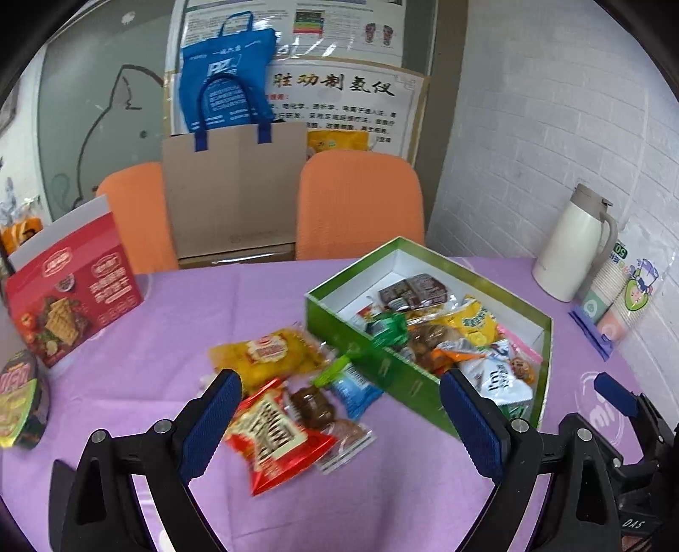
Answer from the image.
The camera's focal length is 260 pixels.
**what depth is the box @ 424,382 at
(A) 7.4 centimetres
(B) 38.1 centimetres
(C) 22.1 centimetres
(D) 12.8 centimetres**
C

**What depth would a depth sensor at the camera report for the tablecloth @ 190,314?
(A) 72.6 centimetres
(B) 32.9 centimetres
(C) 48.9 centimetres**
B

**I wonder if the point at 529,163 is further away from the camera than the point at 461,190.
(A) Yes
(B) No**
B

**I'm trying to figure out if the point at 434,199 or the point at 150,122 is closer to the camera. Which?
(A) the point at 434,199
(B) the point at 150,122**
B

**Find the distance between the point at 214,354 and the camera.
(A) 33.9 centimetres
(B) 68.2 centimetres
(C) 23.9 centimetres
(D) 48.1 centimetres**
C

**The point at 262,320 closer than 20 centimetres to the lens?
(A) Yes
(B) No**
B

